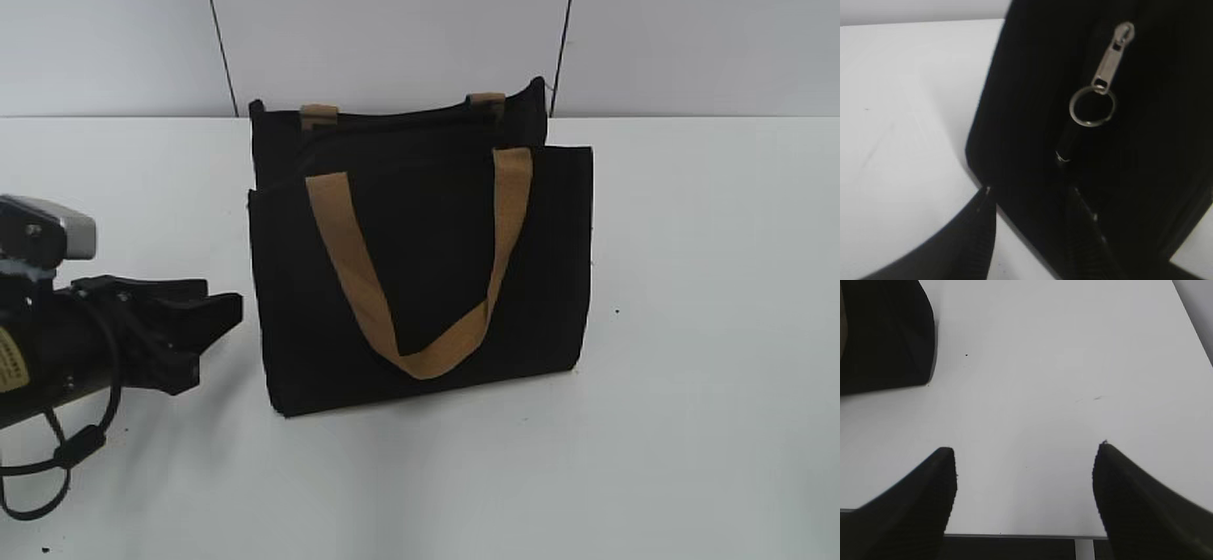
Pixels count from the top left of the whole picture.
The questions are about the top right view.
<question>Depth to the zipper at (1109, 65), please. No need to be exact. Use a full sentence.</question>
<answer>The zipper at (1109, 65) sits 14 centimeters from the camera.</answer>
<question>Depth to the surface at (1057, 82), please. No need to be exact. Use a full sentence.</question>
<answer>The surface at (1057, 82) sits 15 centimeters from the camera.</answer>
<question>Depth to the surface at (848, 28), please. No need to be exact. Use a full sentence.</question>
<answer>The surface at (848, 28) sits 36 centimeters from the camera.</answer>
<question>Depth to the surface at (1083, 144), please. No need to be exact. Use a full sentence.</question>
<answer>The surface at (1083, 144) sits 15 centimeters from the camera.</answer>
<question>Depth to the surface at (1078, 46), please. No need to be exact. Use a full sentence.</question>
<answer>The surface at (1078, 46) sits 14 centimeters from the camera.</answer>
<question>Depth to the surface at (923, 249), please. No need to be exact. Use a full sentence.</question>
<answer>The surface at (923, 249) sits 7 centimeters from the camera.</answer>
